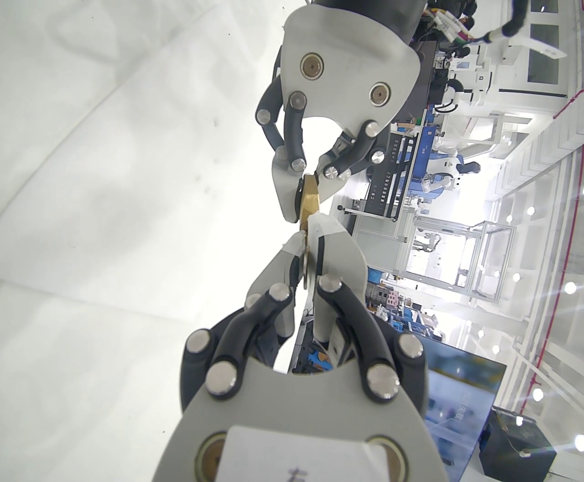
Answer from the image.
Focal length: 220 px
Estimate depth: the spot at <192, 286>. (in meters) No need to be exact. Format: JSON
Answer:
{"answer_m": 0.3}
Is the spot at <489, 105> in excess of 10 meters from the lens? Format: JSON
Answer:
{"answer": false}
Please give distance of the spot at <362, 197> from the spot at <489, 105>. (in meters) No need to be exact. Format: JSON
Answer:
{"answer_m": 4.8}
